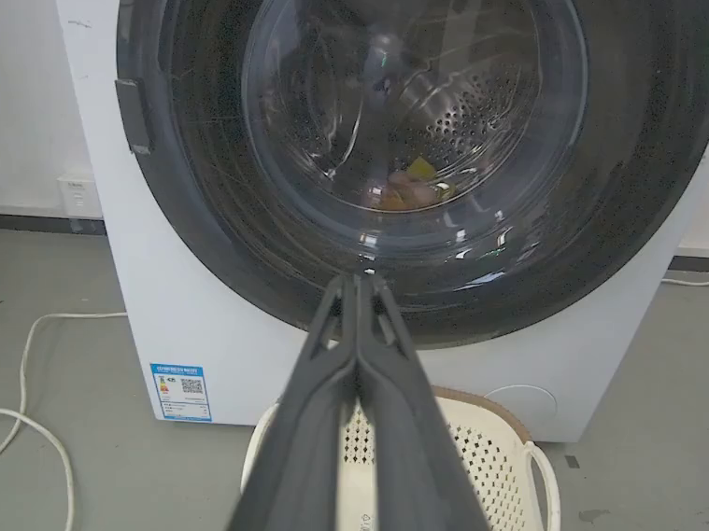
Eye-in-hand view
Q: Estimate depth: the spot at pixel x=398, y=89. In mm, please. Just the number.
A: 436
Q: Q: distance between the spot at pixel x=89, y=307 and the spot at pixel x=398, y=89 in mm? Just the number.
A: 789
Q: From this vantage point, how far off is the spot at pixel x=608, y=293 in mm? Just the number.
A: 508
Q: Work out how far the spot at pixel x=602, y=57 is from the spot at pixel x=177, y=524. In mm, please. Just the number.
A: 684
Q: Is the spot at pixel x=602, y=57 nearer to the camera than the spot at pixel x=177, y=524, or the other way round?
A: spot at pixel x=602, y=57
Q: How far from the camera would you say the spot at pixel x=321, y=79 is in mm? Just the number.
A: 432
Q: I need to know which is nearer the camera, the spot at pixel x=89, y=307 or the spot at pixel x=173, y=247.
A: spot at pixel x=173, y=247
